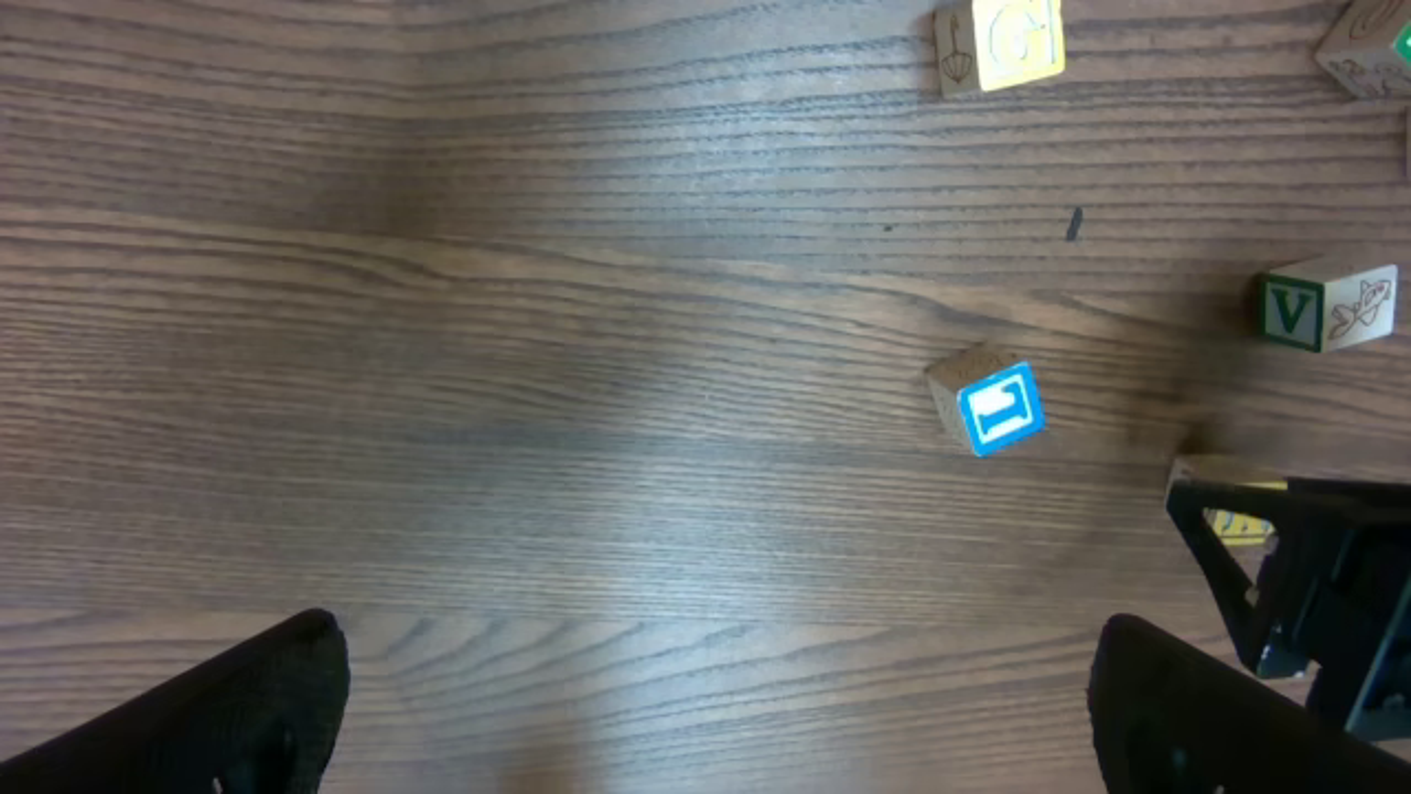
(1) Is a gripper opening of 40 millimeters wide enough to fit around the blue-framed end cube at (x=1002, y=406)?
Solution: yes
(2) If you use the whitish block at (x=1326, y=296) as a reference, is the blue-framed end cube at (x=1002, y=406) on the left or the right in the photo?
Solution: left
